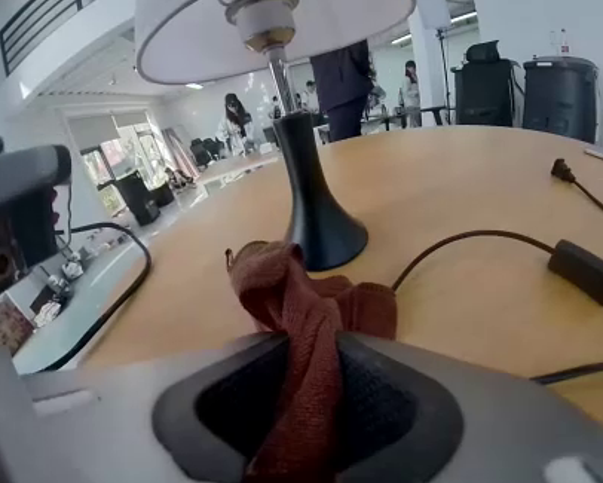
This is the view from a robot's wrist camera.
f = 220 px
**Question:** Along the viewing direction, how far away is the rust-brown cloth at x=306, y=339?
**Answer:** around 10.1 cm

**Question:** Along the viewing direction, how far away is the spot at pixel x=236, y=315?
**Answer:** around 18.6 cm

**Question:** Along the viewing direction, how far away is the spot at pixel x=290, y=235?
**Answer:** around 23.4 cm

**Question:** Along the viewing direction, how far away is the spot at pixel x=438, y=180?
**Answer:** around 28.3 cm

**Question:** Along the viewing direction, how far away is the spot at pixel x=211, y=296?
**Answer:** around 21.7 cm

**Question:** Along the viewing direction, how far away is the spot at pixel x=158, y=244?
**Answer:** around 37.6 cm

